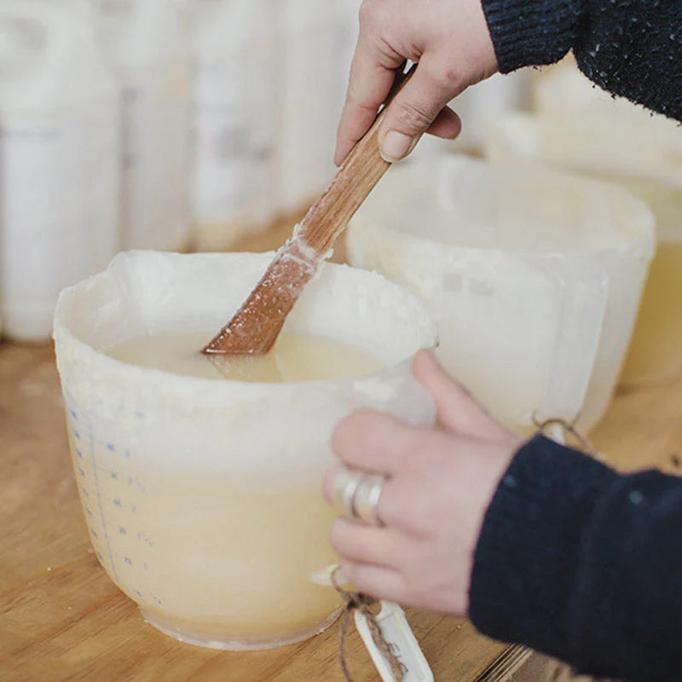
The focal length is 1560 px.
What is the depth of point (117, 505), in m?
0.763
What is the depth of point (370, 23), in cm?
87.1
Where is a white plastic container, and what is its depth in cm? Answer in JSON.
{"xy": [222, 443], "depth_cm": 72.5}
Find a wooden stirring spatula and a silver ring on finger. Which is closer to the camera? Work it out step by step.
Wooden stirring spatula: at (304, 249), depth ≈ 85.4 cm
Silver ring on finger: at (367, 499), depth ≈ 68.2 cm
Comparison: 68.2 < 85.4
Closer to the camera: silver ring on finger
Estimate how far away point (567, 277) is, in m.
0.944
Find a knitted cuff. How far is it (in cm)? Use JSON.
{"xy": [534, 545], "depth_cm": 65.2}
